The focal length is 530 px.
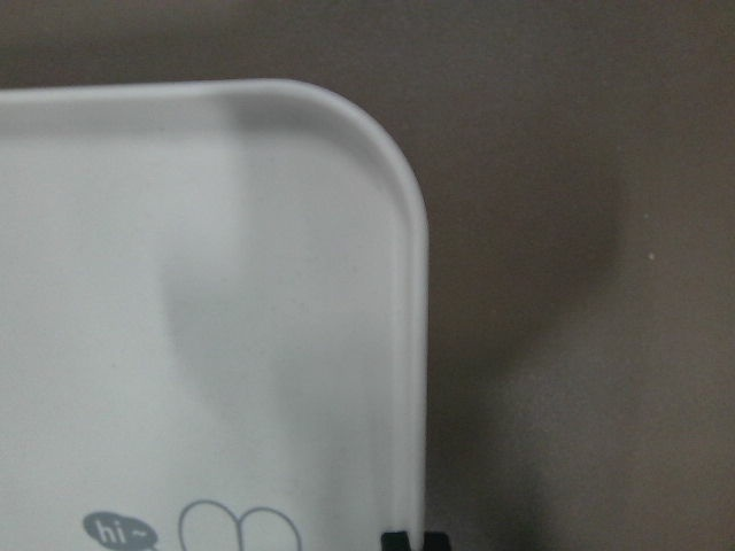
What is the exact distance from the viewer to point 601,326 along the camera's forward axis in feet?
0.54

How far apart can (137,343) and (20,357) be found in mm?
44

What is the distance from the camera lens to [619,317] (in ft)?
0.54

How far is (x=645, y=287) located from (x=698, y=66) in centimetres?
6.3

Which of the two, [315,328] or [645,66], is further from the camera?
[315,328]

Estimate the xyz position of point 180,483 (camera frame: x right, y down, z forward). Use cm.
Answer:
(-6.7, 7.5, 18.8)

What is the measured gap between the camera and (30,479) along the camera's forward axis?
0.19m

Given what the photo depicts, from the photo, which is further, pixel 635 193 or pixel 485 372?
pixel 485 372

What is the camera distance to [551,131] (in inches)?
5.93

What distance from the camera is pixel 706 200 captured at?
0.15 m

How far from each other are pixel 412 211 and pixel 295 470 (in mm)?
97

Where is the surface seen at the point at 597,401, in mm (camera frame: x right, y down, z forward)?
(75, 42, 173)

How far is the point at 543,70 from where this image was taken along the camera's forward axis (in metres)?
0.15

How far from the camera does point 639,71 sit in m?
0.14

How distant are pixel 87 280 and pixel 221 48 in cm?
8.7

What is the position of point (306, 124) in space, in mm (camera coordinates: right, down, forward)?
(-19, -44, 157)

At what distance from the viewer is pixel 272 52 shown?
15.2cm

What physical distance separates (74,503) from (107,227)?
0.10 m

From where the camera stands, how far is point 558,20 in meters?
0.14

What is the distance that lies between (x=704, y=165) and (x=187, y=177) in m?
0.15

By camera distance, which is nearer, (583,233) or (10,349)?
(583,233)
